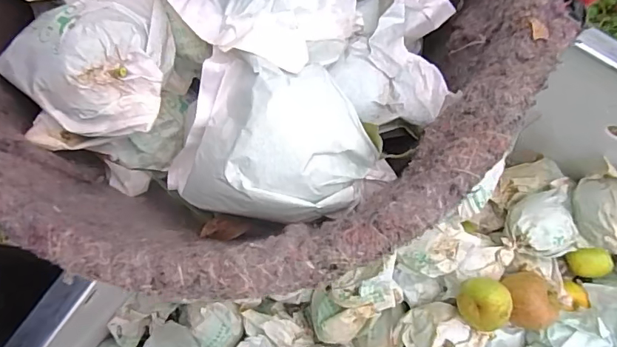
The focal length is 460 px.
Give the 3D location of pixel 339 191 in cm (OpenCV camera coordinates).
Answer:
(1.7, 0.9, 25.8)

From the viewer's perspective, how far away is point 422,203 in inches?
8.87

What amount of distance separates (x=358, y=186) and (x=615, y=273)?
2.148ft

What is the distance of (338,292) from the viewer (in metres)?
0.64

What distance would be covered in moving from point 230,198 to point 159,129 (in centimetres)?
10.0

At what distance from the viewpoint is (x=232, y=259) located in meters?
0.21

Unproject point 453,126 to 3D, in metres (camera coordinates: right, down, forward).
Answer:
(0.076, -0.026, 0.247)

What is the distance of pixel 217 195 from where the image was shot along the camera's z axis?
265mm

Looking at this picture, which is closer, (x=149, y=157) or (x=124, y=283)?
(x=124, y=283)

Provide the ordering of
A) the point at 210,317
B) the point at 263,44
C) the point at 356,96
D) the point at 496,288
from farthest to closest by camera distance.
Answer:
the point at 210,317, the point at 496,288, the point at 356,96, the point at 263,44

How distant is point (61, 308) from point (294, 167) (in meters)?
0.28

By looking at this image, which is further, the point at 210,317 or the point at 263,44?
the point at 210,317

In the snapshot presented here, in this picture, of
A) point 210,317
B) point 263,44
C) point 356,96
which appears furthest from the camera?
point 210,317

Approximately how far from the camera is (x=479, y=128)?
0.775 ft

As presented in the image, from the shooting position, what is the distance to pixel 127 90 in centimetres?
27.2

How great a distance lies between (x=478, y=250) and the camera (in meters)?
0.66

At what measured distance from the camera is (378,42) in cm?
31.9

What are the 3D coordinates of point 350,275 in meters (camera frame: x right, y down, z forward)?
(0.054, 0.136, 0.631)

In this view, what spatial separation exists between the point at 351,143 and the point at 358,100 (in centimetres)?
5.7

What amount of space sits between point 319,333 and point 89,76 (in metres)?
0.56

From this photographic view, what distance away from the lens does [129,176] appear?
33.0 centimetres

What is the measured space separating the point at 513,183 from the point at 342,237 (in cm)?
55.7
